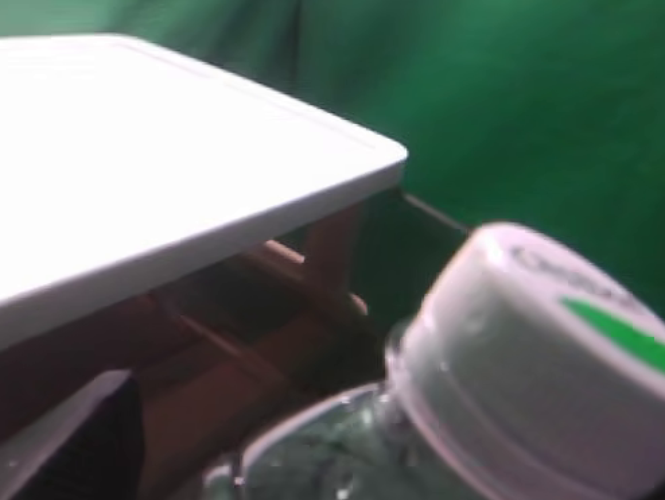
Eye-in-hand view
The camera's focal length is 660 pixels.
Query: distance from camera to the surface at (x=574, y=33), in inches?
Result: Somewhere near 17.7 inches.
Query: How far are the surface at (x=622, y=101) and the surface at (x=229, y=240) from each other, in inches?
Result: The distance is about 12.5 inches.
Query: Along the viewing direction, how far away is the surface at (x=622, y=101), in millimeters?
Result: Estimated at 446 millimeters.
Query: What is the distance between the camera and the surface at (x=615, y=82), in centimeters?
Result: The depth is 44.5 centimeters.
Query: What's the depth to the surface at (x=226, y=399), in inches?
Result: Maybe 11.7 inches.
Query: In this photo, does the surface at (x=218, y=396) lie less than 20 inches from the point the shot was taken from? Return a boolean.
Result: true
